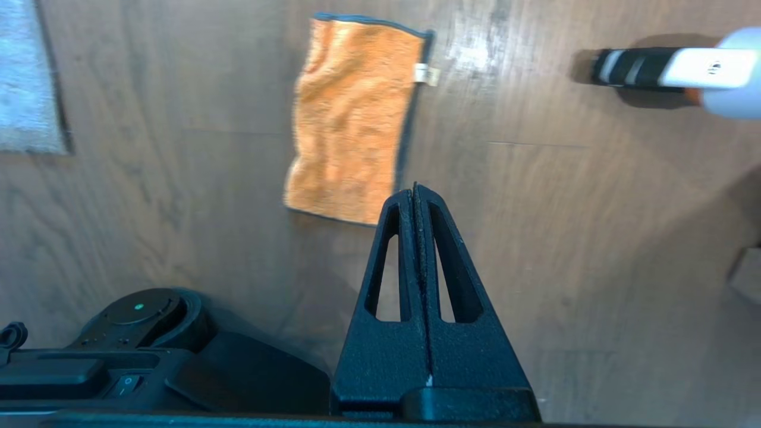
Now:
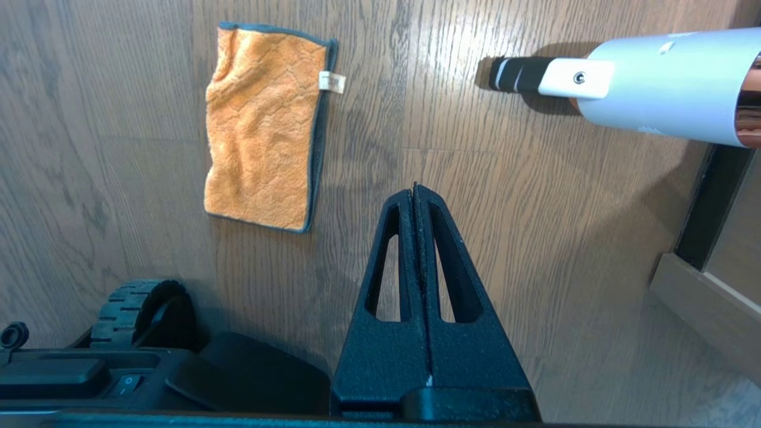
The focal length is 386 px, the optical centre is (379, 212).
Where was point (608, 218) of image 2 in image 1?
[691, 213]
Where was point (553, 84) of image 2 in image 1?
[680, 75]
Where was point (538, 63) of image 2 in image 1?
[660, 53]
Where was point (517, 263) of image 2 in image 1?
[597, 259]
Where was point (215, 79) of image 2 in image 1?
[307, 72]
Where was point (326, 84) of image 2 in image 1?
[421, 77]
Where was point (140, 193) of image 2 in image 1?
[219, 188]
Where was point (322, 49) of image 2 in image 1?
[419, 40]
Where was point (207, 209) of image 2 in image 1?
[288, 204]
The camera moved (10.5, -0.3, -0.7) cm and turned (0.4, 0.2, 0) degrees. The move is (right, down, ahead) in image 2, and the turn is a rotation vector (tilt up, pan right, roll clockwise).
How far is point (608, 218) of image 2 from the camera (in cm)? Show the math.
In image 1: (691, 213)
Lens distortion: too large to triangulate
Depth ≈ 50.4 cm
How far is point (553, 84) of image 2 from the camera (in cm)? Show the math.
In image 1: (680, 75)
Lens distortion: small
Without the rotation = (680, 75) rotated by (-0.4, -0.2, 0) degrees = (677, 78)
Parallax in x = 677 − 553 = 124 px
Pixels from centre = 677 − 379 = 298 px
Depth = (focal length × move right − pixels from centre × move ahead) / parallax = (386 × 10.5 − 298 × (-0.7)) / 124 = (4053 − (-208.6)) / 124 = 4261.6 / 124 = 34.4 cm
